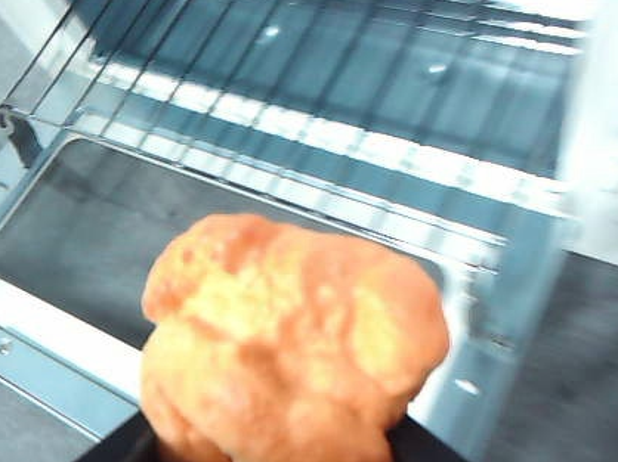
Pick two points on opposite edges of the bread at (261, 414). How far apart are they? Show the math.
Real span ≈ 3.8 cm
Endpoints: (146, 413), (400, 417)
Apparent span = √((400 − 146)² + (417 − 413)²) = 254 px
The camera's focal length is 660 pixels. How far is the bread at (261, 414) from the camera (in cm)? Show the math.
Distance from the camera = focal length × real span / apparent span = 660 × 3.8 / 254 = 9.9 cm
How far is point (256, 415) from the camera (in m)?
0.090
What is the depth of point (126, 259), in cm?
36.0
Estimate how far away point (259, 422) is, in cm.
9.0
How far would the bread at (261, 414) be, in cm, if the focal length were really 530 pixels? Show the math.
Distance from the camera = focal length × real span / apparent span = 530 × 3.8 / 254 = 7.9 cm
